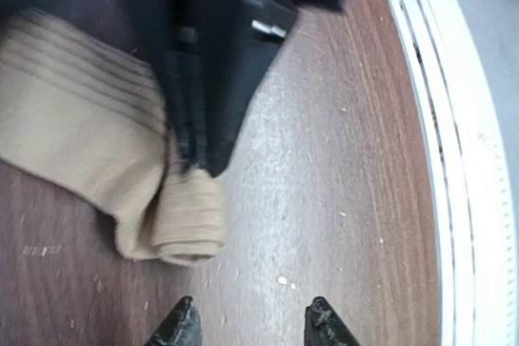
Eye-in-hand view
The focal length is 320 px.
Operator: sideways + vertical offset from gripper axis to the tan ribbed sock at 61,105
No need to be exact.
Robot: 9 cm left and 5 cm up
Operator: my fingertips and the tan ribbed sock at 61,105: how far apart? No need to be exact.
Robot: About 12 cm
